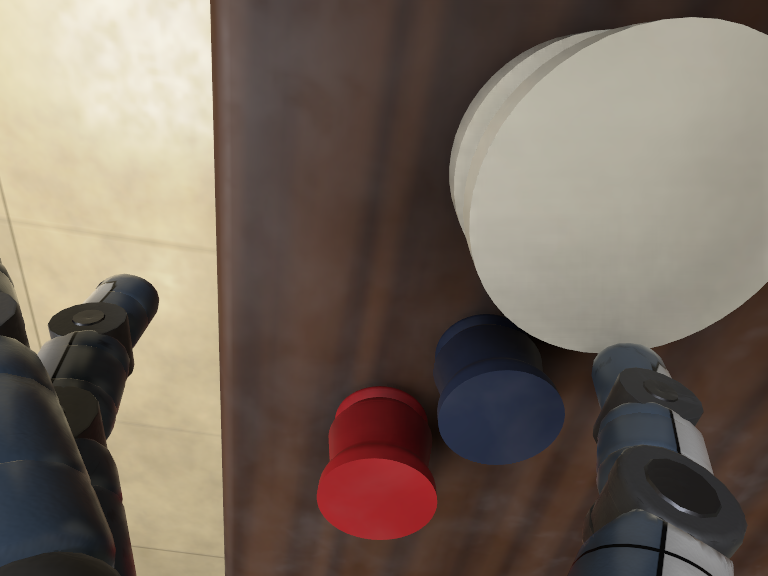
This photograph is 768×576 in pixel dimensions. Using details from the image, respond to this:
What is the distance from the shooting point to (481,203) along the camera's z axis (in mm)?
132

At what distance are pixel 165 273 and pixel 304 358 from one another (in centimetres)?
97.0

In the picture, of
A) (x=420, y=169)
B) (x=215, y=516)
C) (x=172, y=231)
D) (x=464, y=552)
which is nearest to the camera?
(x=420, y=169)

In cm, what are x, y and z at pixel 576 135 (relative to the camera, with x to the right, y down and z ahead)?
(5.3, -4.2, 12.2)

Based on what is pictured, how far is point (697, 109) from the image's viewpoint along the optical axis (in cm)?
11.8

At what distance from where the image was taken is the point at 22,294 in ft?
3.705

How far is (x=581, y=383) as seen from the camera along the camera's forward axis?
0.253m

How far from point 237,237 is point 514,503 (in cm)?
24.8

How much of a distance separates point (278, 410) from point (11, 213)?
1.130 m

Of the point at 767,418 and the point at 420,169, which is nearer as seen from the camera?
the point at 420,169

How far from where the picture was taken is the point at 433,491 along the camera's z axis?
21.7cm

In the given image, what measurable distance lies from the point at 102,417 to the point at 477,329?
0.543ft

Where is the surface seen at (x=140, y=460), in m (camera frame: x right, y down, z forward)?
(-0.760, 0.538, 1.388)

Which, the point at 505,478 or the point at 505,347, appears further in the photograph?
the point at 505,478

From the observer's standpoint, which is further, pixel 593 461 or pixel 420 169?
pixel 593 461

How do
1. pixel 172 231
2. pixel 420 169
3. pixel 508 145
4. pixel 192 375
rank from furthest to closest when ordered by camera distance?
1. pixel 192 375
2. pixel 172 231
3. pixel 420 169
4. pixel 508 145

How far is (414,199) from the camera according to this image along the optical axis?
209 millimetres

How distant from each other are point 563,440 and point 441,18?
0.785 feet

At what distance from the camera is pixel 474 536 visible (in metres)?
0.318

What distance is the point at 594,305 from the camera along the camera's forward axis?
146 mm

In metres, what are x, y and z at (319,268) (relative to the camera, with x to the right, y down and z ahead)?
(-0.033, -0.010, 0.227)

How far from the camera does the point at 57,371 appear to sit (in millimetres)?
89
